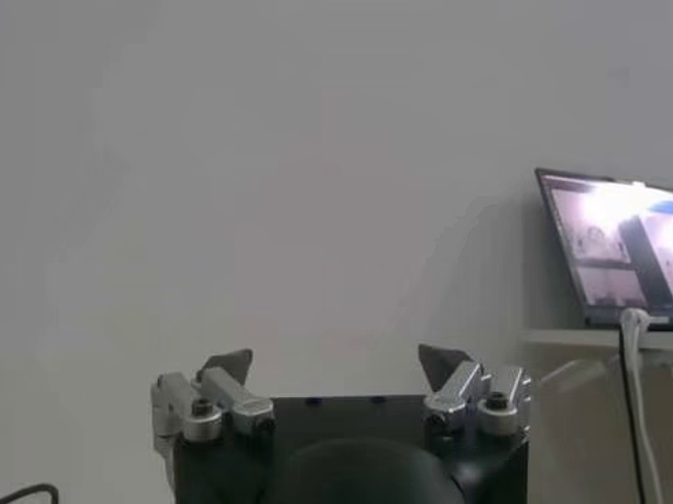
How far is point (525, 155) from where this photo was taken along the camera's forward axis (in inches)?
26.25

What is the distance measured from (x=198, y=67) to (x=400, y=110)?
26.7cm

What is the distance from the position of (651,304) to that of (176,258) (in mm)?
608

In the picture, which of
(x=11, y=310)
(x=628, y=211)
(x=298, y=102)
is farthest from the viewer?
(x=628, y=211)

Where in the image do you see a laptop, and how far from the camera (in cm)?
(642,251), 64.0 cm

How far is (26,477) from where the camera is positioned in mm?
449

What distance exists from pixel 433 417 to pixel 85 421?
1.481 feet

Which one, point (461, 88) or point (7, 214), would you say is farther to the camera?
point (461, 88)

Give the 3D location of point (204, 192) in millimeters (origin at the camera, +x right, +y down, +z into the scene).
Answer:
(-156, -70, 530)

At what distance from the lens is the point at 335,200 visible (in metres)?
0.574

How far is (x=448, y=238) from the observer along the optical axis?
61.1 cm

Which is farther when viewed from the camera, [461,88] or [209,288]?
[461,88]

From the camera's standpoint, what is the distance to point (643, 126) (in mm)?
740

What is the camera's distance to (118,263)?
0.496 m

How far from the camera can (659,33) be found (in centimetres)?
77.5

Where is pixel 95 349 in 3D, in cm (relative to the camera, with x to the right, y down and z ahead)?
(-26.3, 10.6, 48.0)

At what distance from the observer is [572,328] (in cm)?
63.6

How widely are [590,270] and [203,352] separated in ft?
1.628
